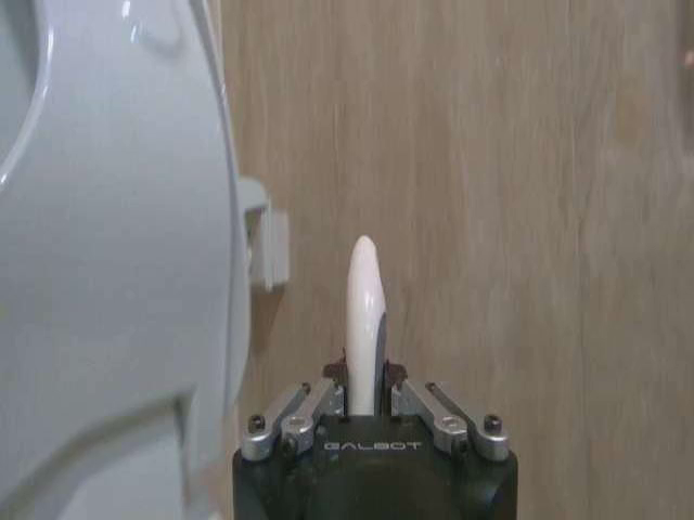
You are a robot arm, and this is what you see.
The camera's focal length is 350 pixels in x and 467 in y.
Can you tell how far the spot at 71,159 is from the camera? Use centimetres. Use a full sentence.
The z-distance from the camera to the spot at 71,159 is 13.7 cm.
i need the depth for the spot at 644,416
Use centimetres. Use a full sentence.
Along the camera's viewing axis, the spot at 644,416 is 32.0 cm out.
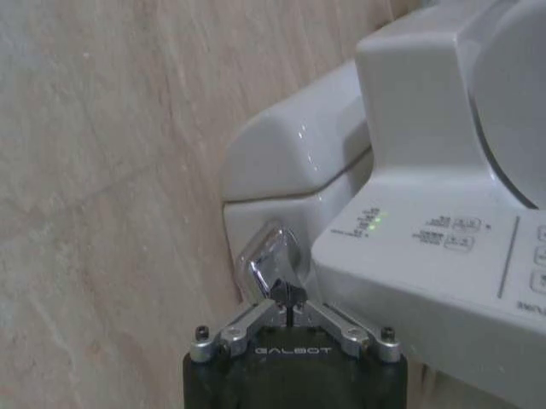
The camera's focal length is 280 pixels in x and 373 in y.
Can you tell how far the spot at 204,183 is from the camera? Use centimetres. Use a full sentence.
The z-distance from the camera to the spot at 204,183 is 38.6 cm.
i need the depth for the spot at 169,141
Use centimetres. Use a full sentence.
Along the camera's viewing axis, the spot at 169,141 is 36.9 cm out.
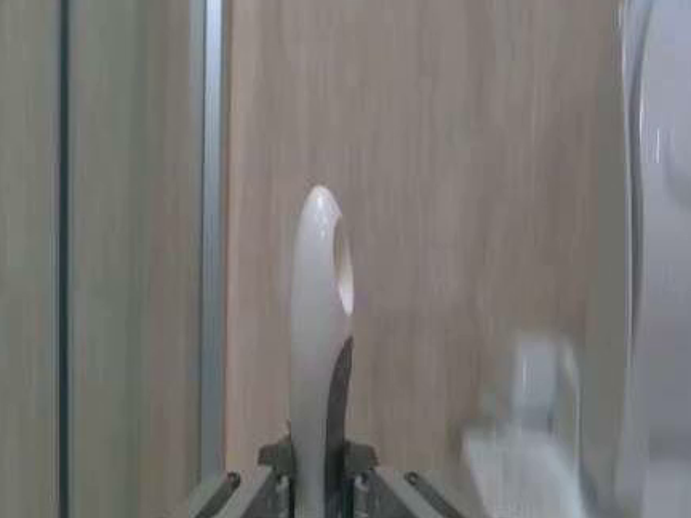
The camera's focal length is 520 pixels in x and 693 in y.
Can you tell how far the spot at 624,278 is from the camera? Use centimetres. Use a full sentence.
The z-distance from the camera to the spot at 624,278 is 40.5 cm.
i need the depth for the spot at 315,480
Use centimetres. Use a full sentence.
Along the camera's viewing axis, the spot at 315,480 is 17.9 cm out.
